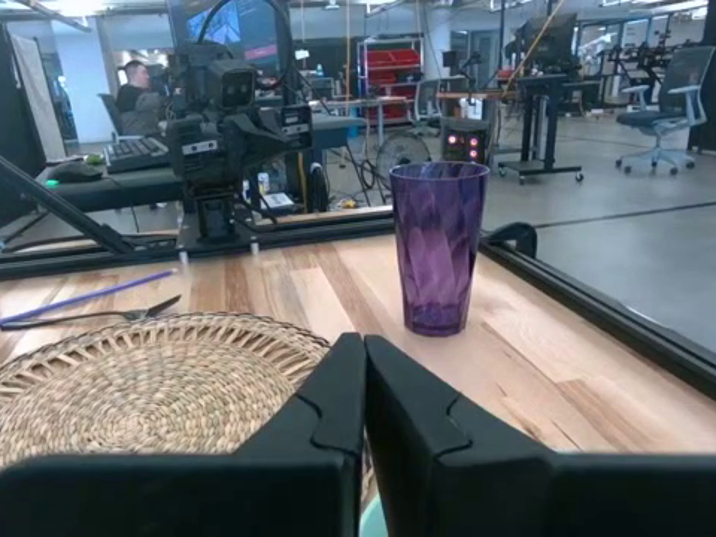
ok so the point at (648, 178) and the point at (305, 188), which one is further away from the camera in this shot the point at (648, 178)
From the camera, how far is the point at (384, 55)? 483 cm
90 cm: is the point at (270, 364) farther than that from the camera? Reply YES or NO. NO
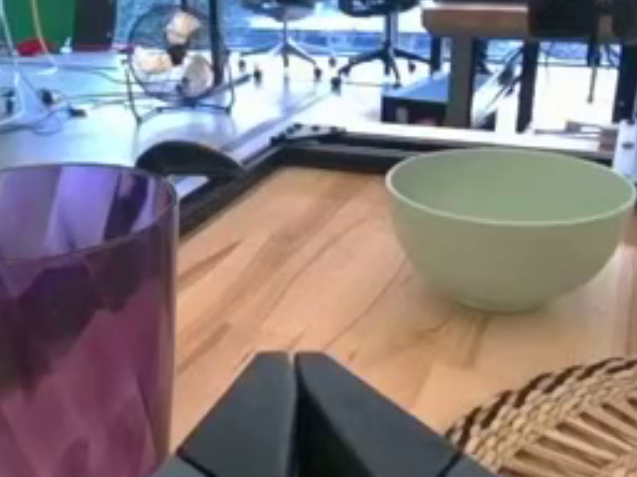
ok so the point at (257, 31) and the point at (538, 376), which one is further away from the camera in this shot the point at (257, 31)
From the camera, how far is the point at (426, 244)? 51 cm
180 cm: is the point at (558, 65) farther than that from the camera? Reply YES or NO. YES
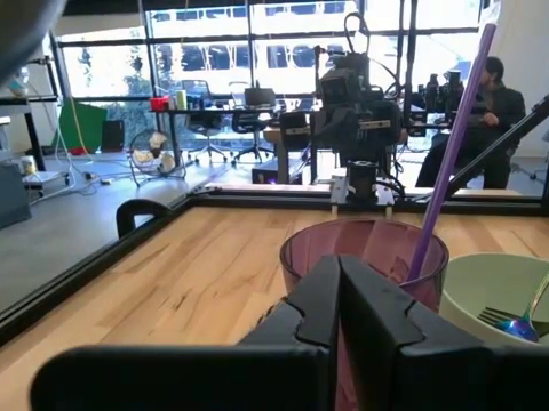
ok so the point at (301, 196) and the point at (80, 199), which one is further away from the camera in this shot the point at (80, 199)
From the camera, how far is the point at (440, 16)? 380 cm
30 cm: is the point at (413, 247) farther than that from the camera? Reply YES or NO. NO
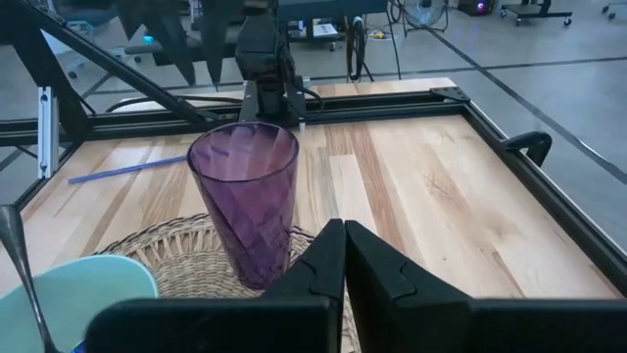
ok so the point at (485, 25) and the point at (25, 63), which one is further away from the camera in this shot the point at (485, 25)
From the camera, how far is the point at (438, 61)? 313 cm
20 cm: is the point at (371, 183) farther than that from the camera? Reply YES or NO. YES
